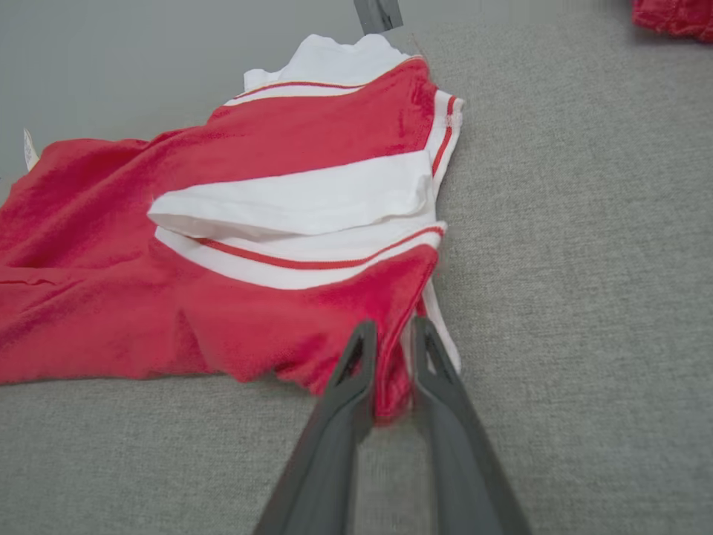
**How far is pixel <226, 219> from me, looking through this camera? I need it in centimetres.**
approximately 16.2 centimetres

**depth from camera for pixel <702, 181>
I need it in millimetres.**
approximately 125 millimetres

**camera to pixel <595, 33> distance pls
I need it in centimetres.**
approximately 20.8 centimetres

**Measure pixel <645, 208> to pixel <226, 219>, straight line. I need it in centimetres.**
approximately 16.9 centimetres

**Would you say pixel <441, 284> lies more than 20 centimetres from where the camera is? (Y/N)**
N

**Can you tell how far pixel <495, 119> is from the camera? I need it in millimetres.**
approximately 188 millimetres

